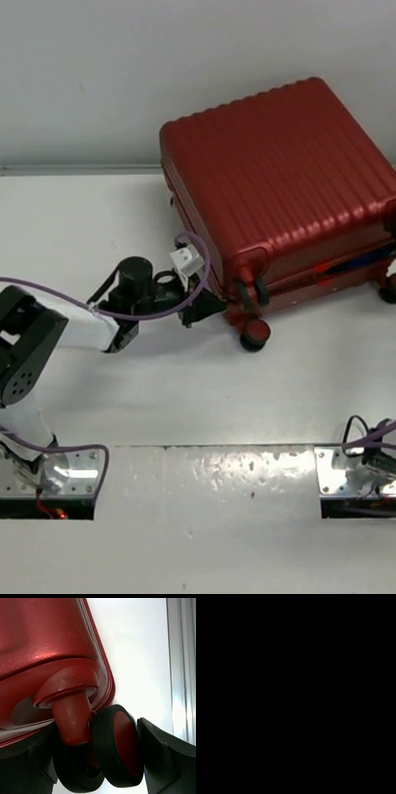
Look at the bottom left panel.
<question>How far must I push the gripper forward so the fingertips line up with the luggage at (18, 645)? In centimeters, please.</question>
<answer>1.7 centimeters</answer>
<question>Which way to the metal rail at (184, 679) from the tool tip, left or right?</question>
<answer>Right</answer>
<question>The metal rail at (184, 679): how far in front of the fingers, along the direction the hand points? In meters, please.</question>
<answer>0.171 meters</answer>
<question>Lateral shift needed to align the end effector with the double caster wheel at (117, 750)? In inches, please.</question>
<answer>0.4 inches right</answer>
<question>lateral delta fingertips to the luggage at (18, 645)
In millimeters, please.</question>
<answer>55 millimeters left</answer>
